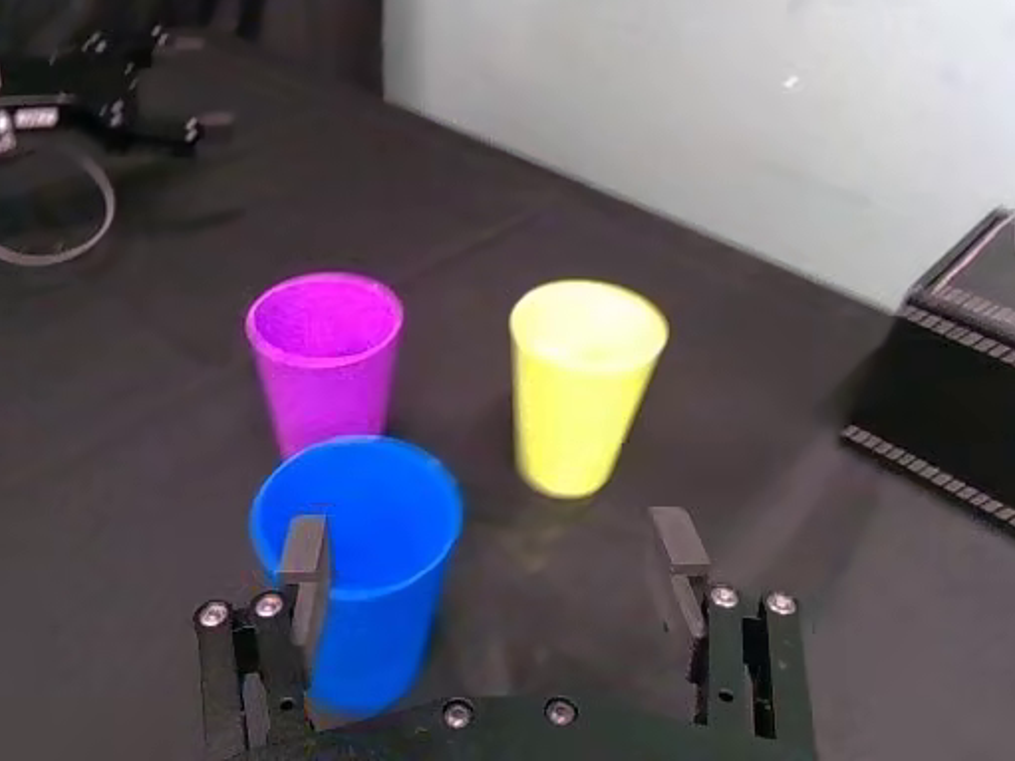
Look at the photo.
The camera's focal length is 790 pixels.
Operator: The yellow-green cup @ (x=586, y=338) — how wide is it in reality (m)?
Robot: 0.056
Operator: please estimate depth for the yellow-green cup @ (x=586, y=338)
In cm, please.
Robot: 36.4
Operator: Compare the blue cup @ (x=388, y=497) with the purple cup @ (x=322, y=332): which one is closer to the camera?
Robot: blue cup
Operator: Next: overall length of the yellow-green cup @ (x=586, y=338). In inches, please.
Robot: 3.8
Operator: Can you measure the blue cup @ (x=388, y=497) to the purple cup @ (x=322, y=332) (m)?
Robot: 0.107
